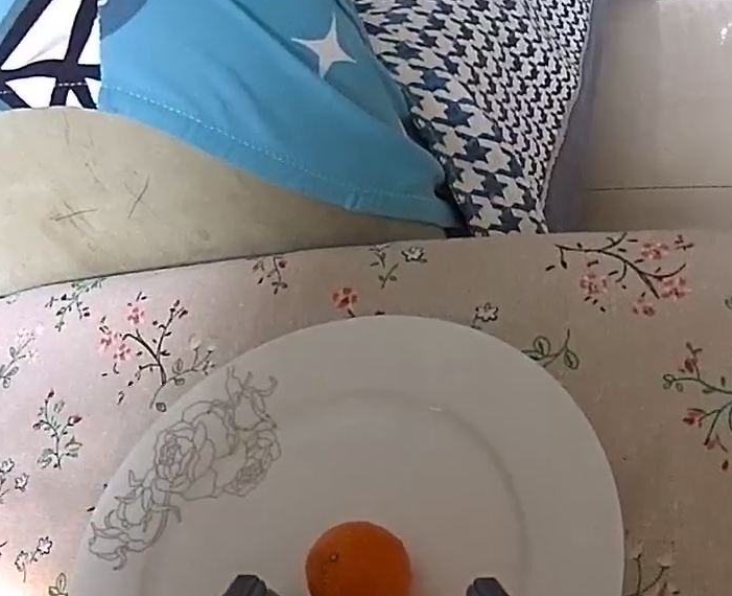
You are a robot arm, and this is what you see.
Hey, which is nearer the camera, the surface at (133, 362) or the surface at (577, 46)? Use a full sentence.

Of the surface at (133, 362) and the surface at (577, 46), the one in front from the camera's view is the surface at (133, 362).

Say which is nearer to the lens: the surface at (201, 228) or the surface at (379, 477). Use a full sentence.

In the depth comparison of the surface at (201, 228) and the surface at (379, 477), the closer one is the surface at (379, 477).

distance the surface at (379, 477) and the surface at (577, 46)
I need it in centimeters. A rough figure will do. Use a full sentence.

The segment joining the surface at (379, 477) and the surface at (577, 46) has a length of 61 cm.

